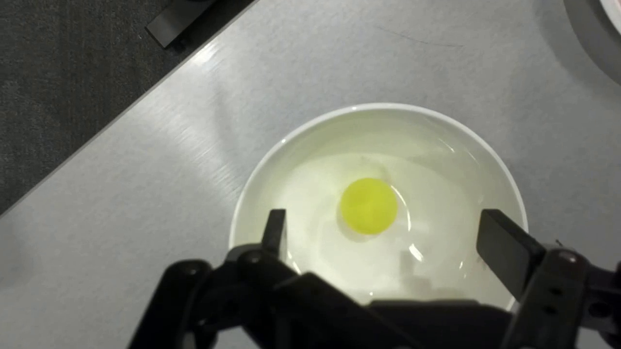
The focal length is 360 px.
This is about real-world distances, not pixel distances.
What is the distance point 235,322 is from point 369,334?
0.188 feet

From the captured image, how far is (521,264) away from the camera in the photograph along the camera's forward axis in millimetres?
127

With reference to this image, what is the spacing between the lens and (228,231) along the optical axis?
28.7 cm

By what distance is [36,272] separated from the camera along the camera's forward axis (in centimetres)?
29.4

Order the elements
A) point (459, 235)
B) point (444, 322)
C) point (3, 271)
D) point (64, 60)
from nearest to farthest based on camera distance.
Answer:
1. point (444, 322)
2. point (459, 235)
3. point (3, 271)
4. point (64, 60)

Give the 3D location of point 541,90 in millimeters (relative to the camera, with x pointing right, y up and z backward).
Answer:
(173, 64, -269)

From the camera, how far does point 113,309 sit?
11.82 inches

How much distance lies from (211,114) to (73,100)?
988 mm

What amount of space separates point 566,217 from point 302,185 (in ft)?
0.708

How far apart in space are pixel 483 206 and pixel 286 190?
0.431 feet

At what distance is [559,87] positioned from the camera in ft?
0.883

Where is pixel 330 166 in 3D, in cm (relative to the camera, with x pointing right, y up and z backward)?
(1.3, 0.7, -26.0)

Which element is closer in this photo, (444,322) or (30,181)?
(444,322)

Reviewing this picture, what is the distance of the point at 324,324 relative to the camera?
0.081 metres

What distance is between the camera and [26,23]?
980 mm

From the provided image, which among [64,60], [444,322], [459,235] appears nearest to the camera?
[444,322]

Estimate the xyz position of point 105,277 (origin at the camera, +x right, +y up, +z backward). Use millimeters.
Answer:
(-171, -84, -295)

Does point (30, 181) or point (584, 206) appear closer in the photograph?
point (584, 206)

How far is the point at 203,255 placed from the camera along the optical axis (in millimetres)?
291

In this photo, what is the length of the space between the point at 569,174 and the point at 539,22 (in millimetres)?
119

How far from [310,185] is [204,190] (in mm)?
86

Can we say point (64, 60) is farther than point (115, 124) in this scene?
Yes

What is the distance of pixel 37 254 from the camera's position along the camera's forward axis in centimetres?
29.1
